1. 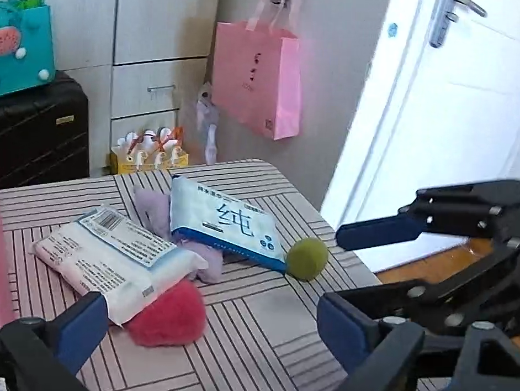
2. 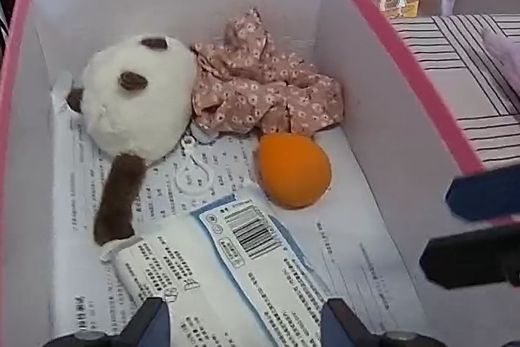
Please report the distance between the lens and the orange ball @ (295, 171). 31.9 centimeters.
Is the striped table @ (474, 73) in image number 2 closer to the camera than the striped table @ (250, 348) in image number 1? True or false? False.
